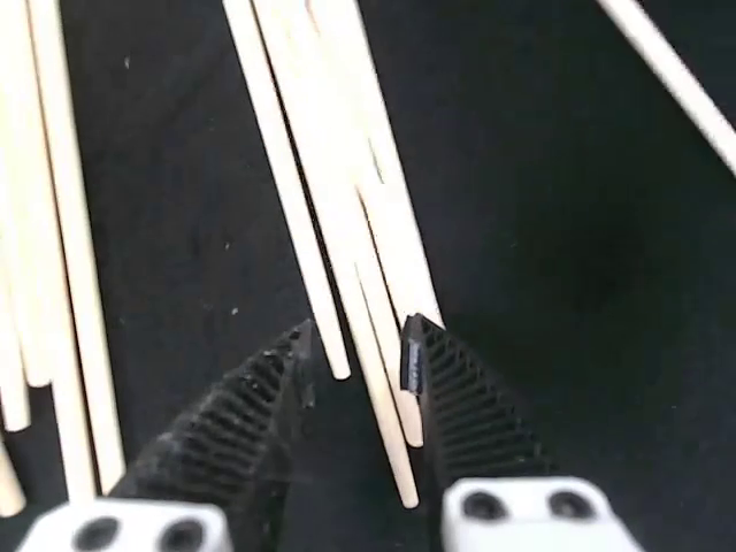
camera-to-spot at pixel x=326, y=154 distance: 13.1 centimetres.
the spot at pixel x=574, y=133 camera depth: 14.0 centimetres.
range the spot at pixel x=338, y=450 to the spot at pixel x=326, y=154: 8.1 centimetres.
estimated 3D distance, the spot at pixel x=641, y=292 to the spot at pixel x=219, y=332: 11.9 centimetres.
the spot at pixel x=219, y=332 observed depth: 13.6 centimetres.
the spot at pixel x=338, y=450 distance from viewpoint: 14.6 centimetres.
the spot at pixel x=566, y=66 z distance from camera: 13.7 centimetres.
